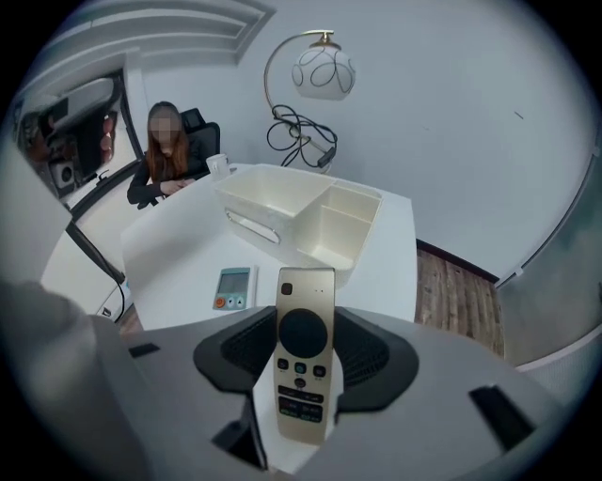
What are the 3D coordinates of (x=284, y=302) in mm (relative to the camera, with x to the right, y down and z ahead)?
(-15, 46, 97)

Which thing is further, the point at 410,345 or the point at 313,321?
the point at 313,321

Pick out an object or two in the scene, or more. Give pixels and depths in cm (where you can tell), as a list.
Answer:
- box (310, 202)
- gold remote control (305, 324): 9.0 cm

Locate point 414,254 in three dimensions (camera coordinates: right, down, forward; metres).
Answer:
(0.211, 0.029, 0.234)

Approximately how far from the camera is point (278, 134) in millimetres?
1167

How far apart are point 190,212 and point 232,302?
0.332 metres

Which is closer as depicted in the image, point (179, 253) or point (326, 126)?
point (179, 253)

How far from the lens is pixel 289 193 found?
0.897 feet

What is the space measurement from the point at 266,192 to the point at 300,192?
92mm

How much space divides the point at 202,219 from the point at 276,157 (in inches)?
51.97

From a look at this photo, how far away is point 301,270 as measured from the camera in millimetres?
99

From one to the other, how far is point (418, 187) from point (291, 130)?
1.072m

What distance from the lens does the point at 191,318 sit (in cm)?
15.2

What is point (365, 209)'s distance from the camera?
18.3 centimetres

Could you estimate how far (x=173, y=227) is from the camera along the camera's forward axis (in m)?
0.292

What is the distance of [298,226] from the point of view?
16.1 centimetres

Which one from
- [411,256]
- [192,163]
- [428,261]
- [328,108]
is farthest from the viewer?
[428,261]

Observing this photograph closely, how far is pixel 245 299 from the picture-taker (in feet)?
0.547
